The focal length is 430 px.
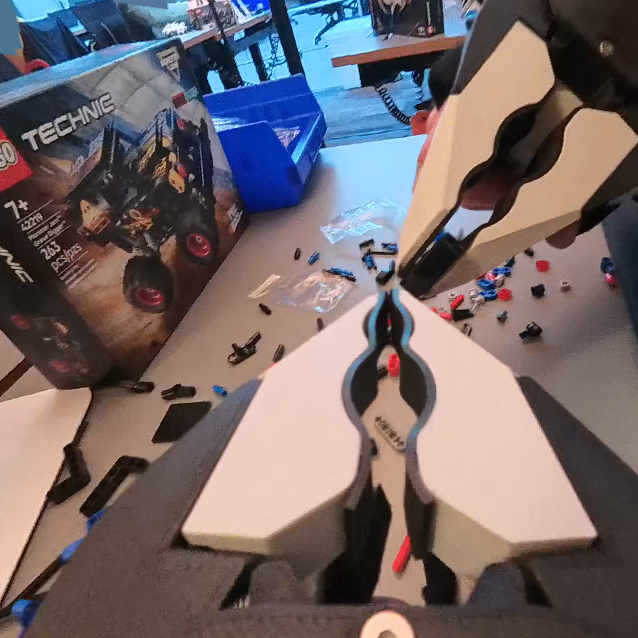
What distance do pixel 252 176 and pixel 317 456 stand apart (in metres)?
0.500

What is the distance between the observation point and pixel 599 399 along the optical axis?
0.227m

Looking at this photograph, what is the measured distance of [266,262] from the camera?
1.532 ft

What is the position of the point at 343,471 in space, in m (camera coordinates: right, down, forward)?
(0.005, 0.026, 0.073)

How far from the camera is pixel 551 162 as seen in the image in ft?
0.498

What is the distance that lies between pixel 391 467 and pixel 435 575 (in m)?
0.063

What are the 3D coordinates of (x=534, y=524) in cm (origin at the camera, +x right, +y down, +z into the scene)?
(3.3, 3.1, 5.9)

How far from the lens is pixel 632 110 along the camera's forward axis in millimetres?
153

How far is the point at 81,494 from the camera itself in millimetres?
301

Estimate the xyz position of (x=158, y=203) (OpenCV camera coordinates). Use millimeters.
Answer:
(-128, -94, 402)

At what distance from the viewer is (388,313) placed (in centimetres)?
12.8

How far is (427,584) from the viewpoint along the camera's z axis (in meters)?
0.187

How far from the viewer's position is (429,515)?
6.6cm

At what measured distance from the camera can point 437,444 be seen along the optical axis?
75mm

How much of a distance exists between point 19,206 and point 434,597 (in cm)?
31.6
